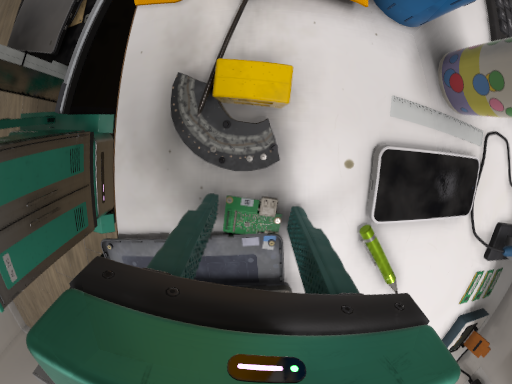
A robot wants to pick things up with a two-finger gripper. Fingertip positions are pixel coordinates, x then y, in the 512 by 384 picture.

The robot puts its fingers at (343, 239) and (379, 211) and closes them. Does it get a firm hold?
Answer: No

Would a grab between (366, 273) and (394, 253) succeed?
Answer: Yes

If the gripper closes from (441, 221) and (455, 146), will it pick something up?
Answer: Yes

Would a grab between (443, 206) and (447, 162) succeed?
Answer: No

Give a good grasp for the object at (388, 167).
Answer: [[422, 223], [436, 142]]

